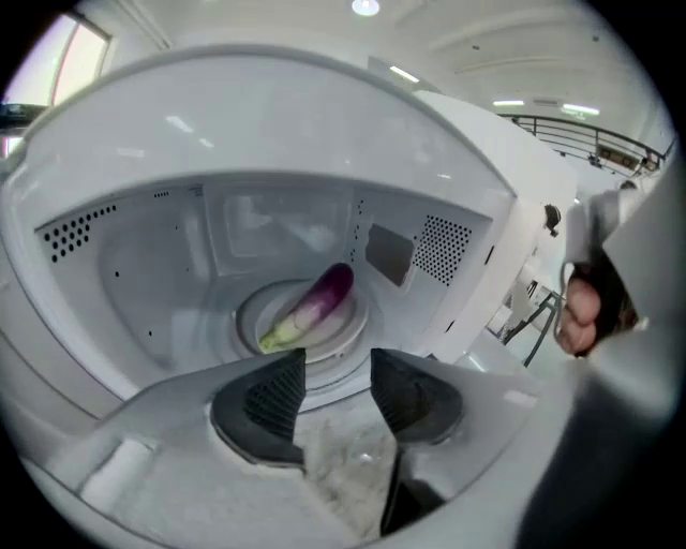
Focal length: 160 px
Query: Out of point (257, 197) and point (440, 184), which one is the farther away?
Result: point (257, 197)
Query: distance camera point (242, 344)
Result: 17.0 cm
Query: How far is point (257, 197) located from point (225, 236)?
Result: 9.5 cm
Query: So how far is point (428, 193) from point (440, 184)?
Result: 0.9 cm
